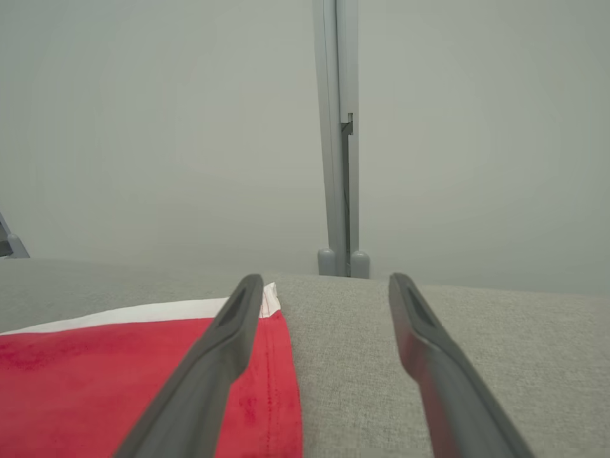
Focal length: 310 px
**Question:** How far does the camera sit from the spot at column 185, row 21? A rough figure will do.
**Answer:** 575mm

**Question:** What's the distance to the spot at column 544, row 278 from the camera position? A rough figure will do.
**Answer:** 556mm

**Question:** Give me the depth of the spot at column 342, row 243. A rough figure will do.
**Answer:** 671mm

**Question:** Work out how far the spot at column 316, row 207 is from the camera's viewpoint. A rough figure will do.
**Answer:** 648mm

**Question:** How far away from the viewer does the spot at column 185, row 222 sit? A rough figure will do.
**Answer:** 757mm

**Question:** Please tell me the depth of the spot at column 153, row 56 as seen from the camera. A rough figure will do.
**Answer:** 617mm

